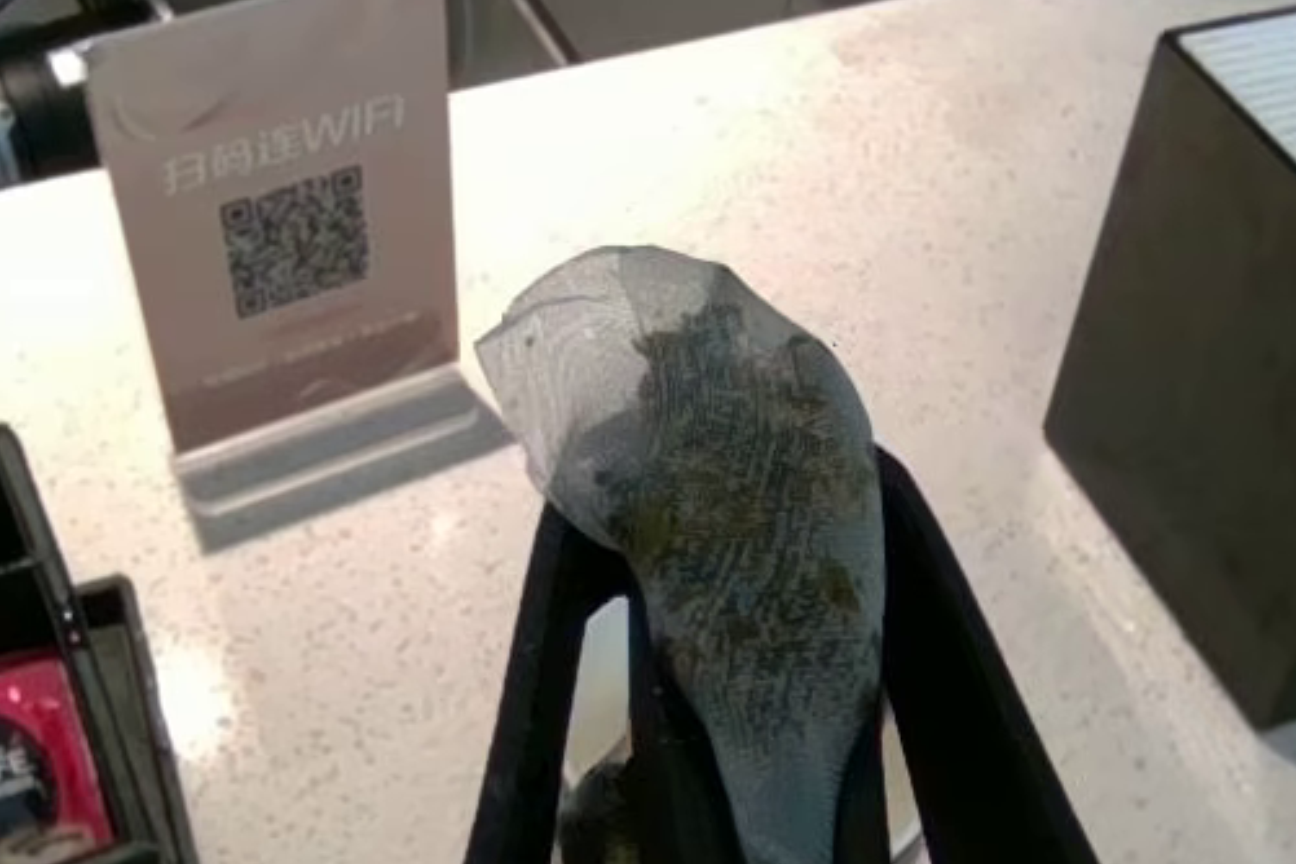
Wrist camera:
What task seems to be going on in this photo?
The gripper is held out over the surface, but it isn't clear what task, if any, it is doing.
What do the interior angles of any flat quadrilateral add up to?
They add up to 360 degrees.
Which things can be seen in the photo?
There is a standing WiFi sign with a QR code, a dark box-like object, a black container with a red item in it, and a gripper over a countertop.
Is the standing card at pixel (288,223) more than 20 cm wide, edge to edge? Yes or no?
No.
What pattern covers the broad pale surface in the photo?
Small scattered speckles
What is the depth value of the standing card at pixel (288,223) (cm)?
50.1 cm or so.
